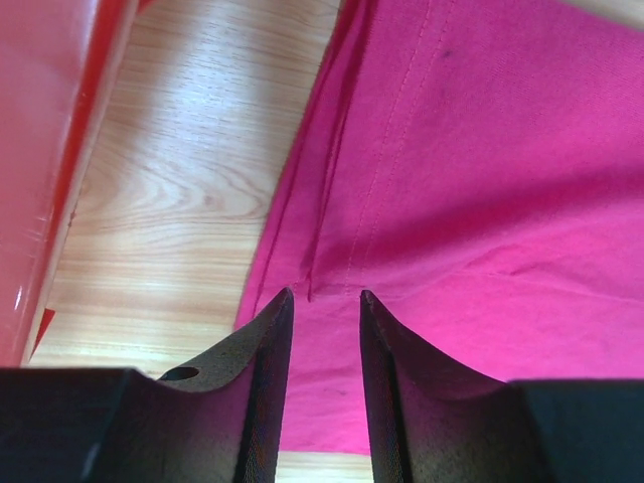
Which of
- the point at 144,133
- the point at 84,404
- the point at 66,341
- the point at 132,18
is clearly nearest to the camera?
the point at 84,404

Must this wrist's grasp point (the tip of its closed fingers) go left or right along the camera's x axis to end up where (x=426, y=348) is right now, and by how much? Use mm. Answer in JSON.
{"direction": "right", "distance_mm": 24}

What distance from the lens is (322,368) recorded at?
237 mm

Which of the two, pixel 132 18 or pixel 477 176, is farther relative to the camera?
pixel 477 176

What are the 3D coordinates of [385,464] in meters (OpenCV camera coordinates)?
(0.011, 0.044, 0.079)

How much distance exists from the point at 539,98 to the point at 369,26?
67 mm

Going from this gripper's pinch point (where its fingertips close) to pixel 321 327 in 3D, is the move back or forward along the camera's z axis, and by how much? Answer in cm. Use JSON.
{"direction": "forward", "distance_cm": 6.2}

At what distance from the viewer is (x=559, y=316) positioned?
223mm

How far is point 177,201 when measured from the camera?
0.154 m

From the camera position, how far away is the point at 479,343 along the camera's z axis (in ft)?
0.770

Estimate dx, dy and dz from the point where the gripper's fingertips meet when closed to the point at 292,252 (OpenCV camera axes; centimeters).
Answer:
(-1.5, -1.7, 2.5)

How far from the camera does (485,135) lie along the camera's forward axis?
14.3 cm

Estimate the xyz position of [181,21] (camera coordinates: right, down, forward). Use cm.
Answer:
(-4.3, -6.5, 11.3)

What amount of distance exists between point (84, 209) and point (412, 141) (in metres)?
0.129

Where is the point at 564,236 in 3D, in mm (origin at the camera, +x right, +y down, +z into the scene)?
(110, -3, 183)

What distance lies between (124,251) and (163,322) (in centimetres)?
4.9

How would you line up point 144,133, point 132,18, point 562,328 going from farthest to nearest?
point 562,328, point 144,133, point 132,18

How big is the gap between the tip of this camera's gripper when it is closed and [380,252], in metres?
0.040

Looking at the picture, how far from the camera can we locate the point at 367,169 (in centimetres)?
14.9

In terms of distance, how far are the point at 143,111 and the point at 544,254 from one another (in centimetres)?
18.3

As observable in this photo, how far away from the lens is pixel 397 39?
4.69 inches

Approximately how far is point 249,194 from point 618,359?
26.7 centimetres

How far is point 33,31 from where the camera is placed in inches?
4.25

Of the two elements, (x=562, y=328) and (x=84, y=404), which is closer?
(x=84, y=404)

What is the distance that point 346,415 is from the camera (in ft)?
0.911

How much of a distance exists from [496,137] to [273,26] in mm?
87

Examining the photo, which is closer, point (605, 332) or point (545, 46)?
point (545, 46)
